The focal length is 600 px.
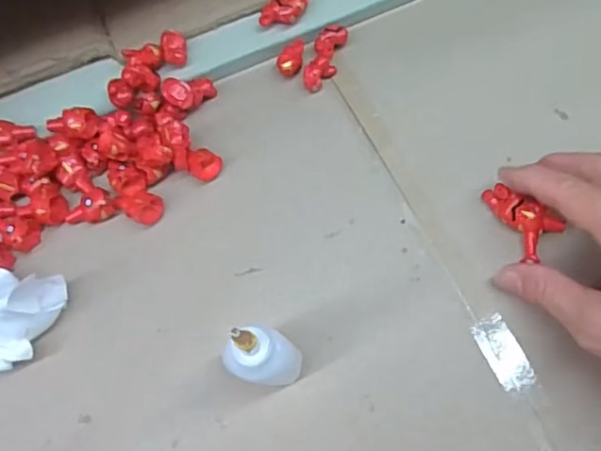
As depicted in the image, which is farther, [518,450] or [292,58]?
[292,58]

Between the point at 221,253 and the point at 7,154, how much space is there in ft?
0.422

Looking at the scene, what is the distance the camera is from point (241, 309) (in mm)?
309

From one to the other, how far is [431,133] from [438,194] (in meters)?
0.037

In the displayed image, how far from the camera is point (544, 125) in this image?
0.330 m

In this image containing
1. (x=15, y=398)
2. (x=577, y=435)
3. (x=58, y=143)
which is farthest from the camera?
(x=58, y=143)

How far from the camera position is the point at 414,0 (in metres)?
0.362

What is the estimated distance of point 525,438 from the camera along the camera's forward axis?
0.276 m

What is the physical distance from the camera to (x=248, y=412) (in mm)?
291

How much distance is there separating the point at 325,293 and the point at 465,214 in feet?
0.280

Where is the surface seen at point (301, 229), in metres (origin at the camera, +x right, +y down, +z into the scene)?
(0.001, 0.002, 0.324)

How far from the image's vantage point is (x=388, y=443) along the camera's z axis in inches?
11.08

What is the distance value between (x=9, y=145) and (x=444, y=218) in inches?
9.33

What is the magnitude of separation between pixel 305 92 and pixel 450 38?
0.305 ft

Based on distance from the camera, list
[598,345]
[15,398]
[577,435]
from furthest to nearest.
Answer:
[15,398] → [577,435] → [598,345]

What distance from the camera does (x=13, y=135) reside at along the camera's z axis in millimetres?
334

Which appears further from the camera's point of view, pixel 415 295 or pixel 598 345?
pixel 415 295

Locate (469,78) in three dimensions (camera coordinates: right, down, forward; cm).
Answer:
(9.8, -8.5, 34.5)

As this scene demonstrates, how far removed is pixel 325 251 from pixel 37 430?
0.164 meters

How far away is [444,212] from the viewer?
317 mm

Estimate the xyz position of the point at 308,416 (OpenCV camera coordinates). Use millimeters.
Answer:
(4, 91, 287)

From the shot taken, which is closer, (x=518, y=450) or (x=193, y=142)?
(x=518, y=450)

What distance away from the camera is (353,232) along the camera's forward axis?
1.049ft
